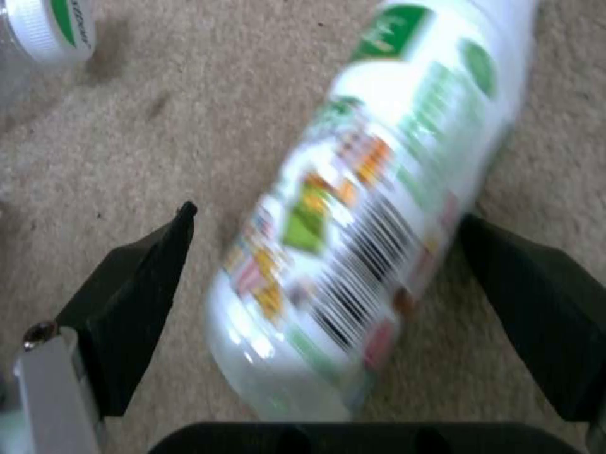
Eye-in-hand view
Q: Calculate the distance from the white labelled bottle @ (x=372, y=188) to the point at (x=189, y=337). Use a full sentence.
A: distance from the white labelled bottle @ (x=372, y=188) to the point at (x=189, y=337) is roughly 9.0 centimetres
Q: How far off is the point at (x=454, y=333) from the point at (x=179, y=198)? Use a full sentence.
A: The distance from the point at (x=179, y=198) to the point at (x=454, y=333) is 12.2 centimetres.
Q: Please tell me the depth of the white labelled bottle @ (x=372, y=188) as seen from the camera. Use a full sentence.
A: From the lens, the white labelled bottle @ (x=372, y=188) is about 8.4 centimetres away.
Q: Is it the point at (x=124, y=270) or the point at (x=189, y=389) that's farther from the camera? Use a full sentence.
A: Depth comparison of the point at (x=124, y=270) and the point at (x=189, y=389): the farther is the point at (x=189, y=389).
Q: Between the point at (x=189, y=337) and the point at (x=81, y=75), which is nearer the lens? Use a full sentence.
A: When the point at (x=81, y=75) and the point at (x=189, y=337) are compared by distance to the camera, the closer is the point at (x=189, y=337).
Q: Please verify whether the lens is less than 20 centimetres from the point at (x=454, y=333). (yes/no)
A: yes
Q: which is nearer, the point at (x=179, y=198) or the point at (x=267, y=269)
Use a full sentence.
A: Of the point at (x=179, y=198) and the point at (x=267, y=269), the one in front from the camera's view is the point at (x=267, y=269).
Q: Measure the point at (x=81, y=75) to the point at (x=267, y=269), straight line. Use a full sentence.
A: The straight-line distance between the point at (x=81, y=75) and the point at (x=267, y=269) is 15.0 centimetres.
